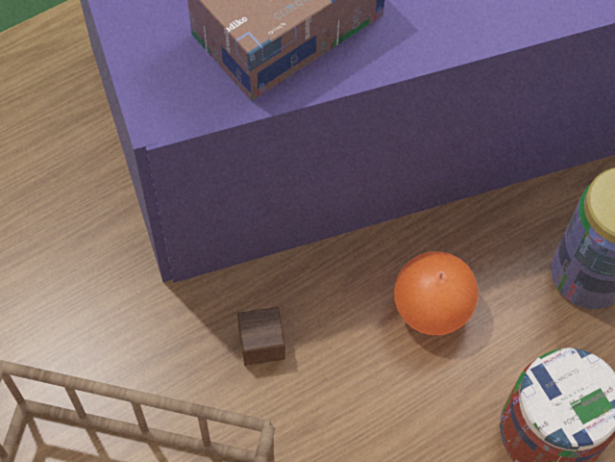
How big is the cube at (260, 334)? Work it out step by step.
Real size ≈ 4.6 cm
Edges: (257, 310), (265, 362)
Size in pixels = sqrt((265 - 257)^2 + (362 - 310)^2) = 53 px
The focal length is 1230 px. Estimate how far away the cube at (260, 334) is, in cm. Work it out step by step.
Depth = focal length * real size / size in pixels = 1230 * 4.6 / 53 = 106.8 cm
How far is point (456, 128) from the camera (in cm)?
101.6
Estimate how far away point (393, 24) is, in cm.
94.2
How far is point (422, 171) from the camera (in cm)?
106.7
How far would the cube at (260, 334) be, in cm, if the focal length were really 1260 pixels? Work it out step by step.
Depth = focal length * real size / size in pixels = 1260 * 4.6 / 53 = 109.4 cm
